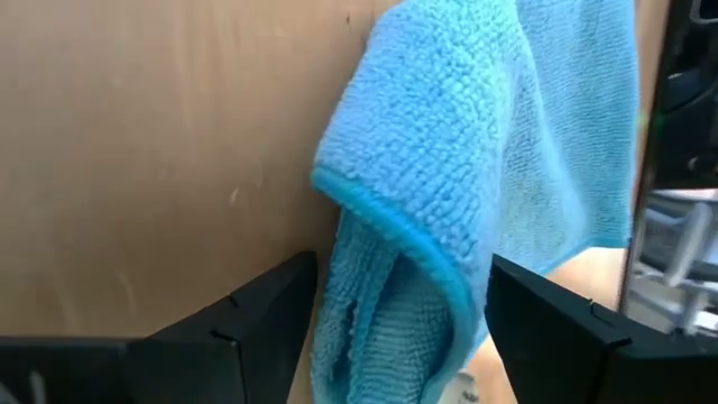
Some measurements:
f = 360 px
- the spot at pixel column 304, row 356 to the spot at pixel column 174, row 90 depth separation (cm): 3.7
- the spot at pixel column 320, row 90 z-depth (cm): 9.3
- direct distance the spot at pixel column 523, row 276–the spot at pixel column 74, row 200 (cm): 9.4
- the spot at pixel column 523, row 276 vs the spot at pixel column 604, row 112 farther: spot at pixel column 604, row 112
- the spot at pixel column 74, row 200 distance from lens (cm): 6.6
